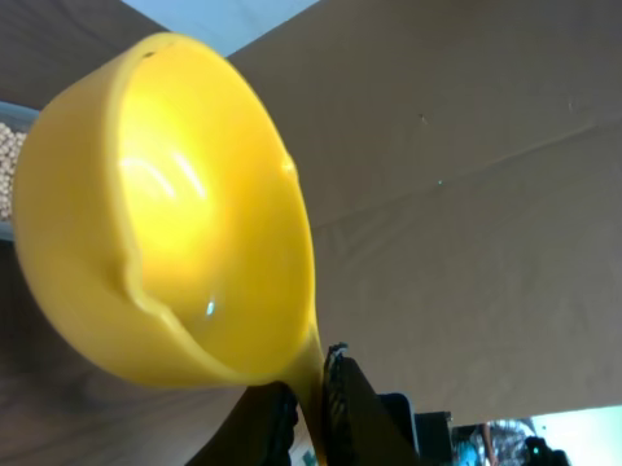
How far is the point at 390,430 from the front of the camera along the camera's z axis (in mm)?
62

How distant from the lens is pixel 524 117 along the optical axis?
641mm

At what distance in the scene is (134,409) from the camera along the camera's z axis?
0.46 m

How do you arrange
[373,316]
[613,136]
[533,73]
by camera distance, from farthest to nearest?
1. [373,316]
2. [533,73]
3. [613,136]

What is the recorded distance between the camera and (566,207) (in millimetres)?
623

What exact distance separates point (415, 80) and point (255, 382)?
722 millimetres

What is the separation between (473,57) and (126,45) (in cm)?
54.5

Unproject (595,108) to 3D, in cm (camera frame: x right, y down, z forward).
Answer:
(40.9, -18.0, 59.9)

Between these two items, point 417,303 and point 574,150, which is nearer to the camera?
point 574,150

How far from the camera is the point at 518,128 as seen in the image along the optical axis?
2.118 feet

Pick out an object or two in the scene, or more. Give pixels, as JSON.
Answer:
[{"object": "scoop", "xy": [165, 221]}, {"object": "cup", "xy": [309, 408]}]

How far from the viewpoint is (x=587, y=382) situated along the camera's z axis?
624mm

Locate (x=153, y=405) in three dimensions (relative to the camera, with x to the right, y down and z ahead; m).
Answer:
(-0.185, 0.203, 0.491)

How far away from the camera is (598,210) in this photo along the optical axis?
0.60 metres

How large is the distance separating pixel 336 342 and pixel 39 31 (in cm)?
66.5

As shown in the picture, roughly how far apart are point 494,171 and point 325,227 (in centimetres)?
31.1

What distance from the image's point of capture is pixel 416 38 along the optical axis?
2.322 feet

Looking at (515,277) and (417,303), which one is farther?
(417,303)
